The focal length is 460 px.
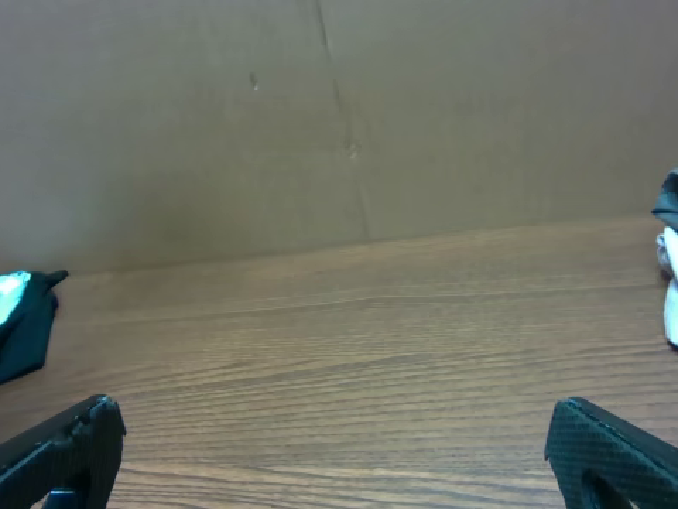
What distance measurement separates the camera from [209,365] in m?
0.461

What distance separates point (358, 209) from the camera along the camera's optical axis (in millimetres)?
628

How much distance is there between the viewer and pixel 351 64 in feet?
1.765

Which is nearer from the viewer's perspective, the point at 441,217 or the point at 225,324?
the point at 225,324

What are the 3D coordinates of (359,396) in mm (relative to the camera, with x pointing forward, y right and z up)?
(377, 17, -116)

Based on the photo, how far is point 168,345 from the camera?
0.512 meters

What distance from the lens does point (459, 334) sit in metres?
0.423

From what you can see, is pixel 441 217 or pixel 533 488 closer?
pixel 533 488

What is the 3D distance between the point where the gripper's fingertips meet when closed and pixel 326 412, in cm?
28.7

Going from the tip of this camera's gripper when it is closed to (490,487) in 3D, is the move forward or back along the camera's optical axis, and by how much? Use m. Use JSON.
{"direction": "forward", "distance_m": 0.186}

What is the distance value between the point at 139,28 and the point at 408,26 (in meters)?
0.328

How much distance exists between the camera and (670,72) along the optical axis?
488 millimetres

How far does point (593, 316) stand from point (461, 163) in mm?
248

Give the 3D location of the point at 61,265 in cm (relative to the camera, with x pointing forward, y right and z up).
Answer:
(77.7, -47.6, -1.8)

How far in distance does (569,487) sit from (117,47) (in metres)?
0.658

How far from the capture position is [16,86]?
62.3 cm

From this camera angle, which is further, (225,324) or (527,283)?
(225,324)

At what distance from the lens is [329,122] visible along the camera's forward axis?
576mm

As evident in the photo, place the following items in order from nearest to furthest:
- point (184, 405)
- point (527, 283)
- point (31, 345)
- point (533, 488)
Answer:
point (533, 488)
point (184, 405)
point (527, 283)
point (31, 345)

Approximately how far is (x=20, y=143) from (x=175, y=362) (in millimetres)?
452

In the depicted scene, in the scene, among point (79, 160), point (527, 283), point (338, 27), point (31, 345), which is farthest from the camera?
point (79, 160)

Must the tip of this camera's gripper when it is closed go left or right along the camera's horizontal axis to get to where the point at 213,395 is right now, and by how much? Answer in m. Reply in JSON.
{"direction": "left", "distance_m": 0.112}

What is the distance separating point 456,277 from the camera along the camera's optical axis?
1.684 feet

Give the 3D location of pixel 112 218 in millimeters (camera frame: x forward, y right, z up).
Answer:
(709, -353, 56)

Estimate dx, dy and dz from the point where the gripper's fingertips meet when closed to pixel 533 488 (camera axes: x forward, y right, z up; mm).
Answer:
(179, 118, -106)

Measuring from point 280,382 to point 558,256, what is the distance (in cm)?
33.2

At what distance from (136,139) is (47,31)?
0.165m
